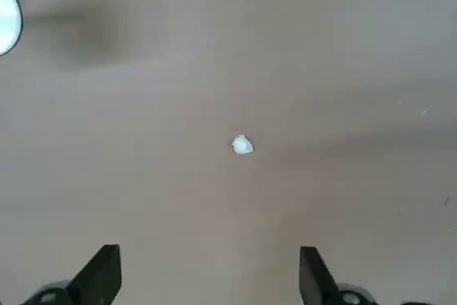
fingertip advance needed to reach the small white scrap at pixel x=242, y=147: 16.6 in.
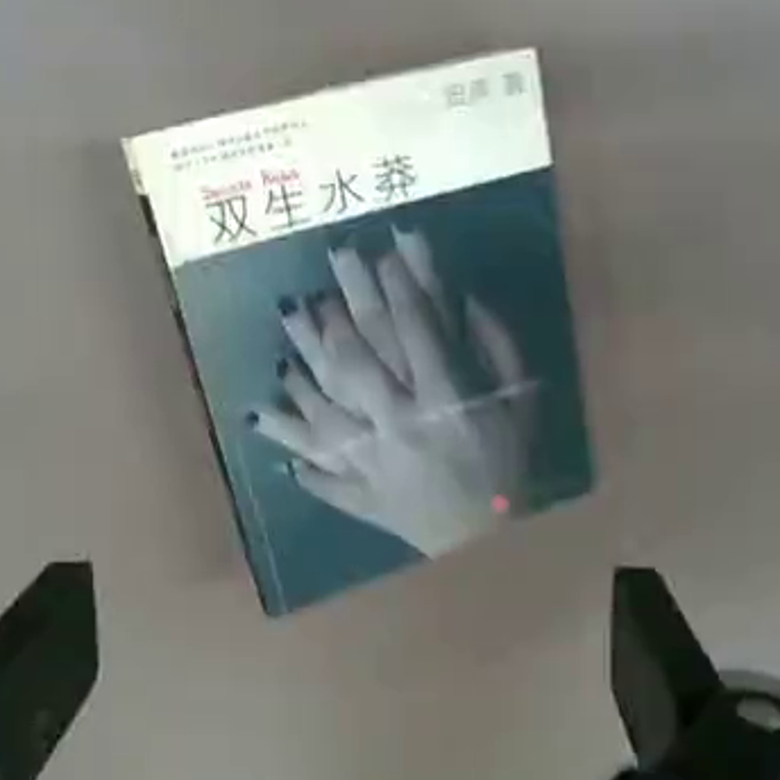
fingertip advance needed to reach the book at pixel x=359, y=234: 8.2 in.
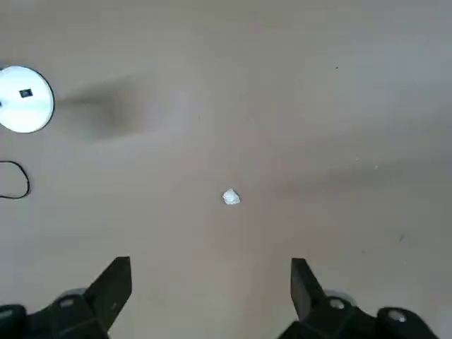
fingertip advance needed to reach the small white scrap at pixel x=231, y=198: 17.5 in.
